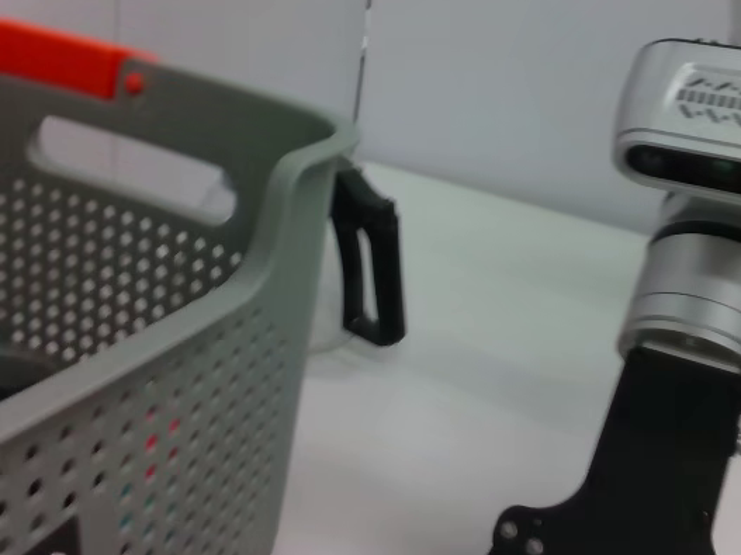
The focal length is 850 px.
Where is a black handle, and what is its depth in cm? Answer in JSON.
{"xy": [357, 207], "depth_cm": 48.6}
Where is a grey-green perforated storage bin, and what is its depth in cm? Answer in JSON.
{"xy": [145, 455], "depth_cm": 24.0}
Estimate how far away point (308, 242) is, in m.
0.295
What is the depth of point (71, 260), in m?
0.407
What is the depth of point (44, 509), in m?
0.206
